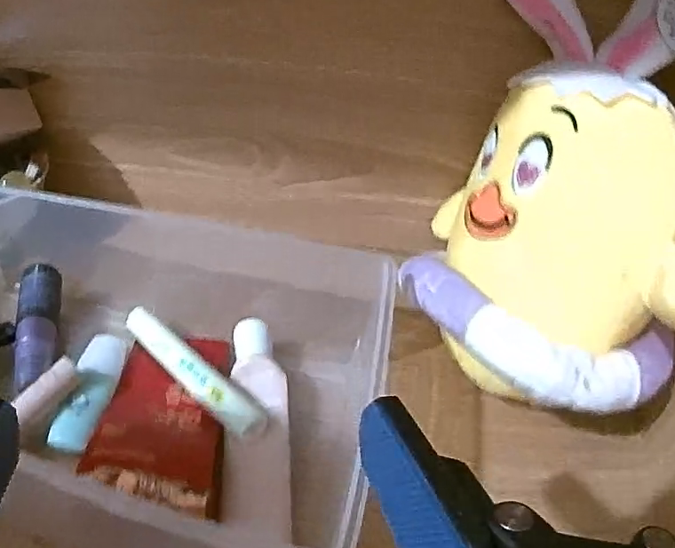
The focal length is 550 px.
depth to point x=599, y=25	301 mm.
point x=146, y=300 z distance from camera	303 mm.
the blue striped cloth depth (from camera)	Not in view.
